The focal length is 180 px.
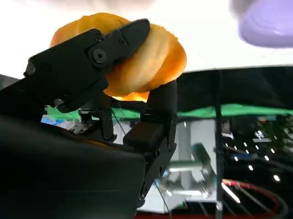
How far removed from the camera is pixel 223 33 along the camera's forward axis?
25.3cm

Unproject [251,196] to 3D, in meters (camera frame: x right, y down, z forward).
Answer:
(2.018, 1.650, 3.415)

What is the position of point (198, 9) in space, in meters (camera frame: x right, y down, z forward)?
(0.056, -0.112, 0.193)

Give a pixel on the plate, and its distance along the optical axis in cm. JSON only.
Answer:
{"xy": [270, 20], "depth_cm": 21.9}

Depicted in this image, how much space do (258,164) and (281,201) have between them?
769mm

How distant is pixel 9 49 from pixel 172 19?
0.30m

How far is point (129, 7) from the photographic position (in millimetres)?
189

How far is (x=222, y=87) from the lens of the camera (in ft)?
2.54

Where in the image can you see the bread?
(151, 59)

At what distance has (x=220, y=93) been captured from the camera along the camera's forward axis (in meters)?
0.76

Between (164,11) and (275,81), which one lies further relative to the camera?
(275,81)

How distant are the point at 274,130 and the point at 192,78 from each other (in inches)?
160.71

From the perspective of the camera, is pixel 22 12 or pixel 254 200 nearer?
pixel 22 12

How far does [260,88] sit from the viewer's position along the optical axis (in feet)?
2.54

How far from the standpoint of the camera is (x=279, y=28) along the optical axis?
233 mm

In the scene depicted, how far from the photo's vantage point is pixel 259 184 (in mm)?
3799

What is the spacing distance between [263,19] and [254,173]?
14.643 feet

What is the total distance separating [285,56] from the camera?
364mm

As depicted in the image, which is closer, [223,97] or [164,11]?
[164,11]
